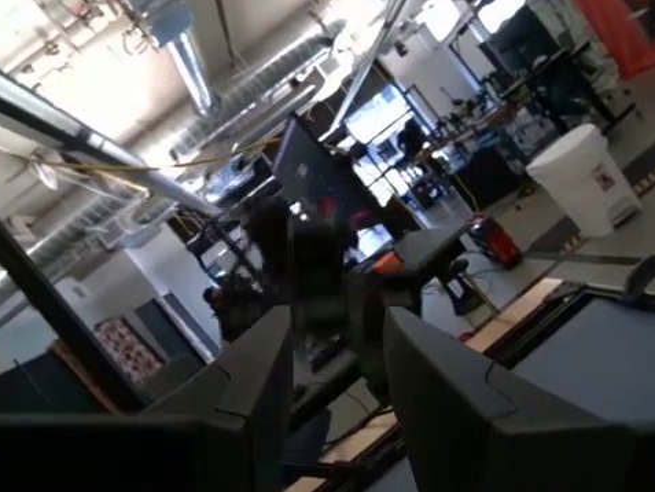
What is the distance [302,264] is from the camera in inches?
17.50

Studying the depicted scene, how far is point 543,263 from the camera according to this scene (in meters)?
3.102

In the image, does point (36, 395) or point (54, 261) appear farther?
point (54, 261)

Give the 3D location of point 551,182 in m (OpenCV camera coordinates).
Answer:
(1.386, -0.397, 2.867)

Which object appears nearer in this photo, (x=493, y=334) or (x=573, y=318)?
(x=573, y=318)

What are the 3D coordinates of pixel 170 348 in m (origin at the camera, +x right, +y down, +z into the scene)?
(-1.936, 1.263, 5.386)

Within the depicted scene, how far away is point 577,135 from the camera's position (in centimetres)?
282.2

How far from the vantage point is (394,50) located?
5.338 m

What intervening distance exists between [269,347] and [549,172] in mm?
3104

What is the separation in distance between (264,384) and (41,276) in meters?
0.787

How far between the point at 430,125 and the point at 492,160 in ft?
2.790

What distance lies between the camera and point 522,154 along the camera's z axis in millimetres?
4656

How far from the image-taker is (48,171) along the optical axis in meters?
3.672

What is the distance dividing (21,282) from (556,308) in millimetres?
916

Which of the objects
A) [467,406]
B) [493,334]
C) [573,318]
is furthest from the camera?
[493,334]

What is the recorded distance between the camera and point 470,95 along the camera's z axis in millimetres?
5080

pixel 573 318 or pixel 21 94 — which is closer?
pixel 573 318

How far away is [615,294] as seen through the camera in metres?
0.744

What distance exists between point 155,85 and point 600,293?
3996mm

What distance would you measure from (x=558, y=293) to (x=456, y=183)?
4093 mm

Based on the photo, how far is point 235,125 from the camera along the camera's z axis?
17.281ft

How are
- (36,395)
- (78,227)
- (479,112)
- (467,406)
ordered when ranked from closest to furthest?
(467,406), (36,395), (78,227), (479,112)

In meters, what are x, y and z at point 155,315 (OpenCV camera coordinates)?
(-2.140, 0.863, 5.423)
